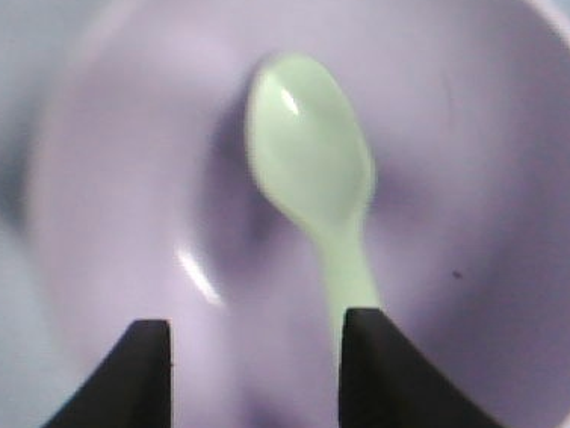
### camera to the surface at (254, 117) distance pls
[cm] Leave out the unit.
20.8

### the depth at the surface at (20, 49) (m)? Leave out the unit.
0.214

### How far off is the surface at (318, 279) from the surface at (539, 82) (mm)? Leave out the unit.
80

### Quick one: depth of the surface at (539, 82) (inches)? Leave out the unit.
6.9

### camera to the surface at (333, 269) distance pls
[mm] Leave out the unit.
185

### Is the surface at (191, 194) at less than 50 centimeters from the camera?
yes

